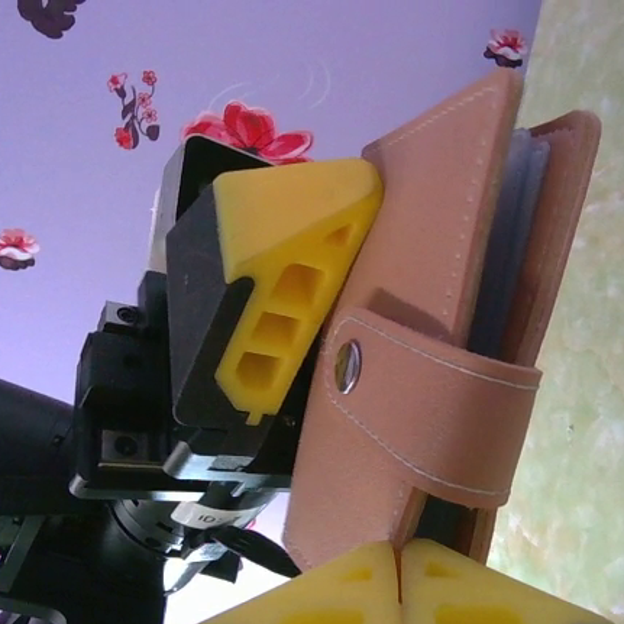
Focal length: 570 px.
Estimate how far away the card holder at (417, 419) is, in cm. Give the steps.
Real span: about 7.1 cm
Edges: (391, 540), (493, 74)
Apparent span = sqrt((493 - 391)^2 + (540 - 74)^2) = 477 px
Distance = focal length * real span / apparent span = 570 * 7.1 / 477 = 8.5 cm
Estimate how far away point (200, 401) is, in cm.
12.8
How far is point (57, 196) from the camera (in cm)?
50.0
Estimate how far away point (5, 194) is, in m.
0.488
